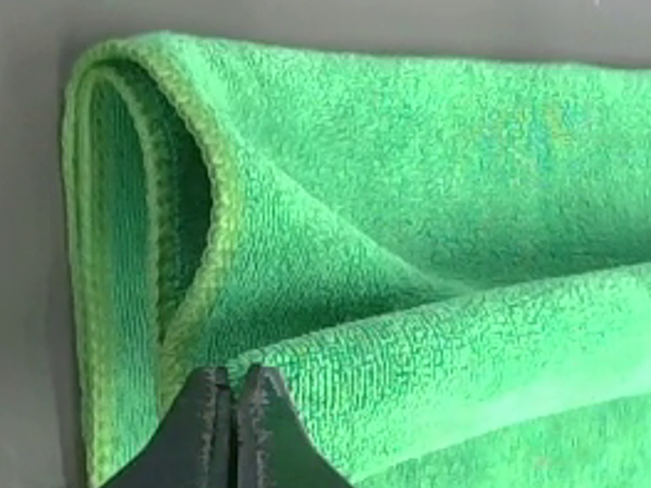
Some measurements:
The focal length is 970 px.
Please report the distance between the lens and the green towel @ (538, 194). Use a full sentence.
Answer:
As far as I can tell, the green towel @ (538, 194) is 10.3 in from the camera.
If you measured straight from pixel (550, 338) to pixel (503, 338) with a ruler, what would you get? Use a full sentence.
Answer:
A straight line from pixel (550, 338) to pixel (503, 338) would be 0.5 in long.
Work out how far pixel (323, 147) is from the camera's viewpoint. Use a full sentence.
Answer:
From the lens, pixel (323, 147) is about 8.7 in away.
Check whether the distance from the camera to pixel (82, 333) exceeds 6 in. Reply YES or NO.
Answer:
YES
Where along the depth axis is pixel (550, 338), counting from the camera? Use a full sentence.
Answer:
In this image, the depth of pixel (550, 338) is roughly 8.1 in.
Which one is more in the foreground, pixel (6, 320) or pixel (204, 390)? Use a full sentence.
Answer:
Comparing how far pixel (6, 320) and pixel (204, 390) are from the camera, the nearer is pixel (204, 390).
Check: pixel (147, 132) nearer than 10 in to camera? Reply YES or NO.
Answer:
YES
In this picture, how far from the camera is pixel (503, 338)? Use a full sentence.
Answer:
The z-distance from the camera to pixel (503, 338) is 7.8 in.
